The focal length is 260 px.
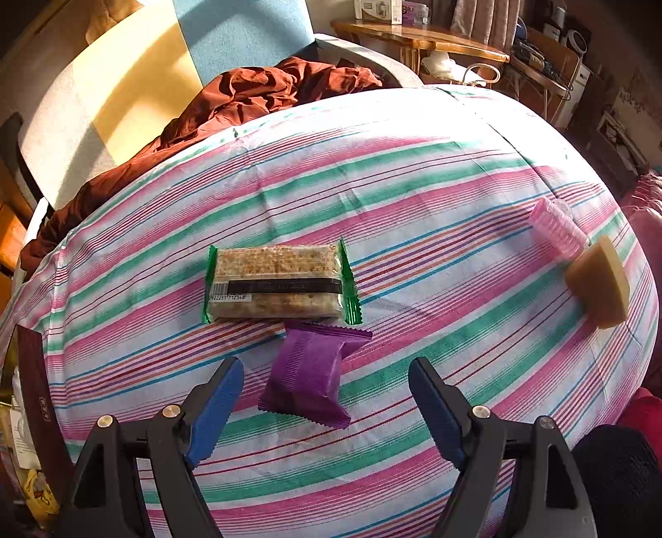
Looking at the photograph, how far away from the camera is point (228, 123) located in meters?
0.34

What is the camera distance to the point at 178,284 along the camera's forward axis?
0.20 m

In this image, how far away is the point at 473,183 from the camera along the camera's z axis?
0.701 ft

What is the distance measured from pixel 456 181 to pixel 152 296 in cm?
31.4

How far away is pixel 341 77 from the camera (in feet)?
1.23

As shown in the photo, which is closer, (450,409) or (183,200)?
(450,409)

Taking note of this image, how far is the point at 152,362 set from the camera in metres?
0.17

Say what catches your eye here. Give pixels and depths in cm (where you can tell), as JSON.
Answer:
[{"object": "green-edged cracker pack", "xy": [277, 282], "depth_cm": 16.7}, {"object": "pink ribbed bottle", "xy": [556, 225]}, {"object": "purple snack packet", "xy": [308, 372], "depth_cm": 12.9}, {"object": "striped bedsheet", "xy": [413, 174], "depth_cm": 22.2}, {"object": "tan wedge", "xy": [600, 282]}]

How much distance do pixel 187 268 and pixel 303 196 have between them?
123mm

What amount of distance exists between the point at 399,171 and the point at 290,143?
0.13 metres

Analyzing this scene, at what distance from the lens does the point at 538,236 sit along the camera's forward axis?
0.604 ft

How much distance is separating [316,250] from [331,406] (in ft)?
0.34

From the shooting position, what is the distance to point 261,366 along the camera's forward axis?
0.17 m

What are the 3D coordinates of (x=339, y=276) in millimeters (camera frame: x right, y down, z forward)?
(9, -8, 169)

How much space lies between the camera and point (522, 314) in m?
0.16

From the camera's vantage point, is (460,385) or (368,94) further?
(368,94)

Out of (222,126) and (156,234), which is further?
(222,126)

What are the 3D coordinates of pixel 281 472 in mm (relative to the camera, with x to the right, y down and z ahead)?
(-29, 121, 135)
